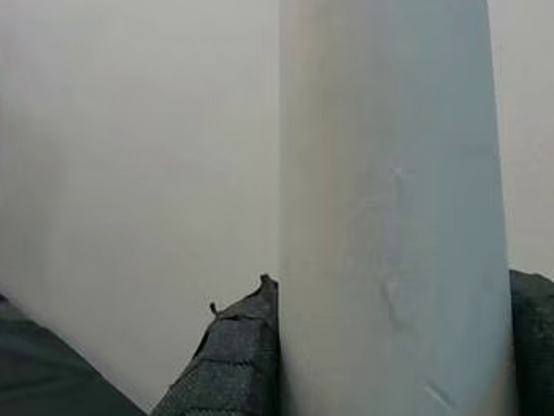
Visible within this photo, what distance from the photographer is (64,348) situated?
745 millimetres

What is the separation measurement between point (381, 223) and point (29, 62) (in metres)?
0.86

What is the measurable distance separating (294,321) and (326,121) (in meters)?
0.03

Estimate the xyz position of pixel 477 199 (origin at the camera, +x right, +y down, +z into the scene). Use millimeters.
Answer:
(25, -1, 78)

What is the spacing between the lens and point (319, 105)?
0.08 m

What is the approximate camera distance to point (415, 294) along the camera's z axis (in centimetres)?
7.3

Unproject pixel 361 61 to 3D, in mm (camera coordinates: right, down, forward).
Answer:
(10, -18, 78)

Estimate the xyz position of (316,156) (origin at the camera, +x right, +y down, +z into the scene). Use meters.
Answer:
(0.005, -0.006, 0.079)

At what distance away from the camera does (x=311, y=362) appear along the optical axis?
0.250 ft

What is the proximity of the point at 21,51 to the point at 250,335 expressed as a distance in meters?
0.88

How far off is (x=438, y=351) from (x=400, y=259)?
1.1cm

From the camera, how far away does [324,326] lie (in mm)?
76

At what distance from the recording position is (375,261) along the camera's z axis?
7.4 centimetres

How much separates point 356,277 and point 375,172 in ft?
0.04

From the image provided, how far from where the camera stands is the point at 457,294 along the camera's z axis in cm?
7.3

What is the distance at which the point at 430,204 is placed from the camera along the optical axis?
7.5cm

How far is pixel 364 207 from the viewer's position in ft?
0.25

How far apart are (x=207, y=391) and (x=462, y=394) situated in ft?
0.10
